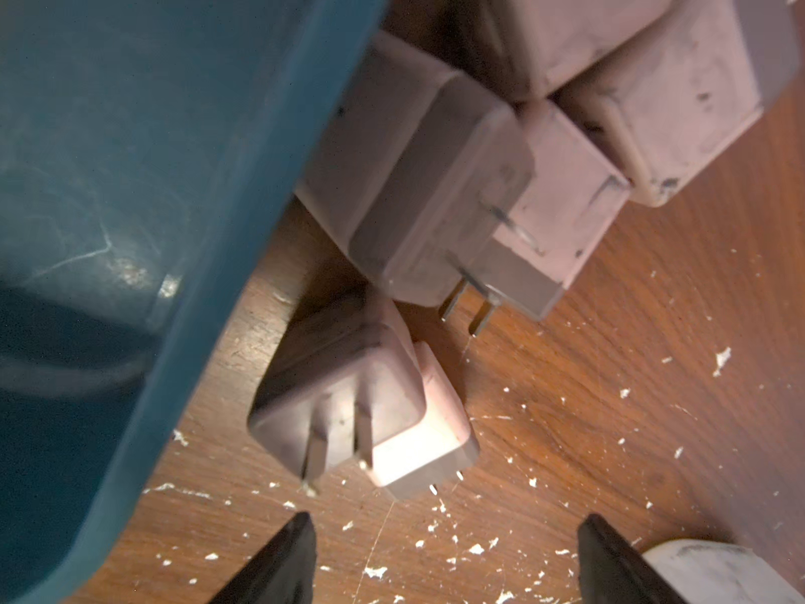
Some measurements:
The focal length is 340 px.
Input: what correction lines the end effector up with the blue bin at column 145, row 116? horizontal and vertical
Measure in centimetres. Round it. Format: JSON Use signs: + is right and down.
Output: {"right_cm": -7, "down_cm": -9}
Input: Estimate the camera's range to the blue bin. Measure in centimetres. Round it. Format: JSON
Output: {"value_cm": 8}
